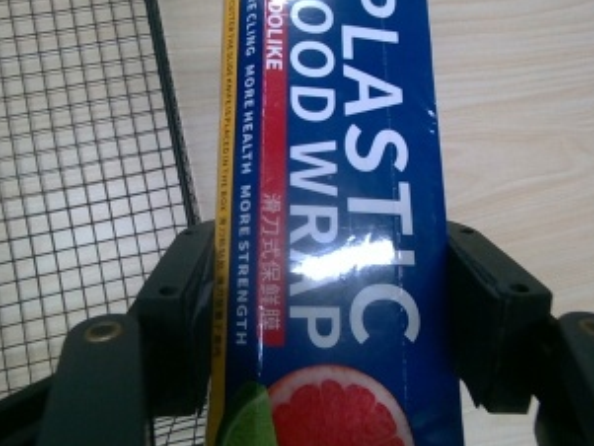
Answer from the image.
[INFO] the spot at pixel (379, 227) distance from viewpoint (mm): 82
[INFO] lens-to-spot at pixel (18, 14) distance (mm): 275
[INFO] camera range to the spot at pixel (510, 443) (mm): 295
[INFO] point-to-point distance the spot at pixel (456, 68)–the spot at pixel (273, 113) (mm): 275
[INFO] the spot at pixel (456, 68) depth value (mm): 314
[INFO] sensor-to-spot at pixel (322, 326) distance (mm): 75
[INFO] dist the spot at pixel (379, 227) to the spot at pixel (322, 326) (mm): 22
